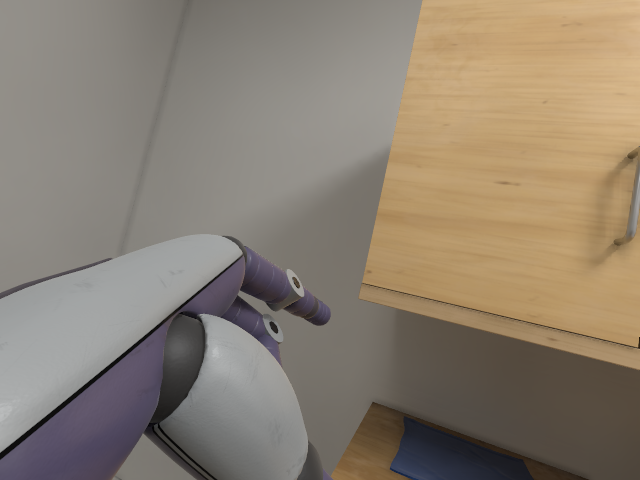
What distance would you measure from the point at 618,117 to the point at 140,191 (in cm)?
169.7

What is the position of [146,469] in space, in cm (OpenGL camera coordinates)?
(-70.8, -93.6, -134.7)

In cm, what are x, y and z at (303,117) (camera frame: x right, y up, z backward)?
(-6.7, 49.8, -134.3)

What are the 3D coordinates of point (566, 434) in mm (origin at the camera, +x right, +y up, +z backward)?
(687, -542, -921)

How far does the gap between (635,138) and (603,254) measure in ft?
0.585

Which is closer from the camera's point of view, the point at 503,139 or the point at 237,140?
the point at 503,139

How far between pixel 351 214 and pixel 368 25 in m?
0.764

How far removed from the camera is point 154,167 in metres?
1.571

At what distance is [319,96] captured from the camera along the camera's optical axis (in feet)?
4.373

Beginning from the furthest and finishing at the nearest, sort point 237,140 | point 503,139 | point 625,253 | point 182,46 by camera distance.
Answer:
1. point 182,46
2. point 237,140
3. point 503,139
4. point 625,253

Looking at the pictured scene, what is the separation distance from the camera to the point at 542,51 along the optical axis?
544mm

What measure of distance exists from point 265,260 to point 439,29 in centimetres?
64.9

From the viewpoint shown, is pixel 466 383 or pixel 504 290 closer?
pixel 504 290

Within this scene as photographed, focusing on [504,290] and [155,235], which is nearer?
[504,290]

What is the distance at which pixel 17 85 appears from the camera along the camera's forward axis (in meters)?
1.101

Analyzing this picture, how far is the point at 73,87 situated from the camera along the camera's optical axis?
1.255 meters

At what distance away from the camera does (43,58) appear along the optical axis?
45.39 inches

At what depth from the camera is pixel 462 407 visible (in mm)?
1013

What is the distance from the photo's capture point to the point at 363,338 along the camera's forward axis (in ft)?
3.738

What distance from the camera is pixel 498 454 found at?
90.8 cm

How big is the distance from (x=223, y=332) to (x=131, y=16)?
1824 mm

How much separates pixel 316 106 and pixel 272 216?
1.567 ft

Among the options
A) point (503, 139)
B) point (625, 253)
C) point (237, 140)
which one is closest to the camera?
point (625, 253)
